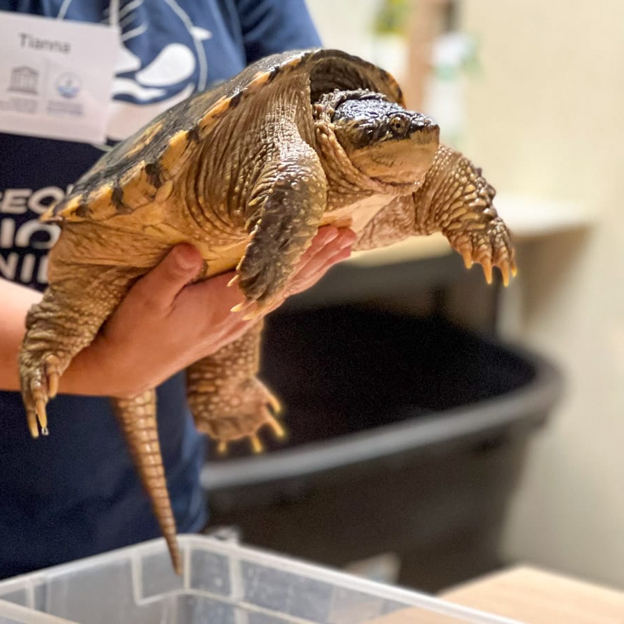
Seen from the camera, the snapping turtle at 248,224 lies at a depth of 760 millimeters.
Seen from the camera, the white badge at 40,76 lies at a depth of 958 millimeters.
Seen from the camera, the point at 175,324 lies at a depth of 827 millimeters.
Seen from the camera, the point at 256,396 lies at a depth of 994 millimeters.
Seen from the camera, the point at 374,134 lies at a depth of 776 millimeters.
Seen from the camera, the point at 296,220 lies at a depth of 745 millimeters.
